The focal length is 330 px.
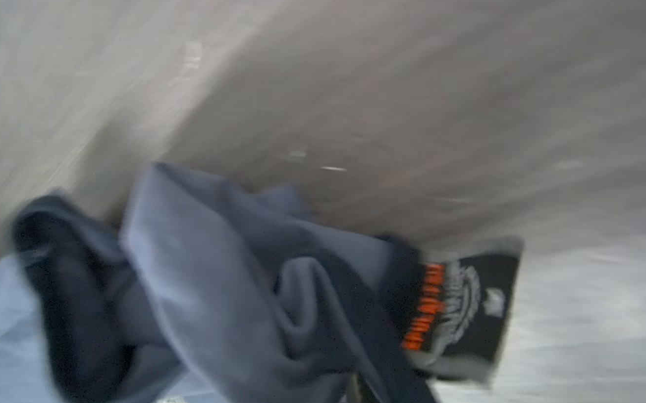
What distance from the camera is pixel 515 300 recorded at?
0.120 meters

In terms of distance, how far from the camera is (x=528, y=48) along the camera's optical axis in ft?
0.329

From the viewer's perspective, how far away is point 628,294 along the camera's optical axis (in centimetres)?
10.5

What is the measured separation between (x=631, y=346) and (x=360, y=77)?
121 mm

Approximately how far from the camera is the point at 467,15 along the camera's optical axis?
0.105 meters

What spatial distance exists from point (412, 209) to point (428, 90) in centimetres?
4.1

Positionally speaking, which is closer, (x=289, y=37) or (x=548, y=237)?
(x=548, y=237)

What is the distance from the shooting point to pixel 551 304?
0.377 ft

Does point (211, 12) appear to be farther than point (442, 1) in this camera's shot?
Yes

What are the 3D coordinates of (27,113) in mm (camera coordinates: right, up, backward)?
(-227, 64, -246)

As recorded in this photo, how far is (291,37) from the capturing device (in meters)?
0.133

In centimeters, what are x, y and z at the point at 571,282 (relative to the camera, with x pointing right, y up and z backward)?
(8.1, -2.5, -11.1)

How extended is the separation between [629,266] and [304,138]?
0.117m

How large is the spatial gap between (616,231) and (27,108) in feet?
1.155

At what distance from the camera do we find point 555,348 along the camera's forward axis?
0.118m

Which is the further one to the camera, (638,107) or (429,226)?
(429,226)

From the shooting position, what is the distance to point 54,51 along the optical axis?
0.210 metres
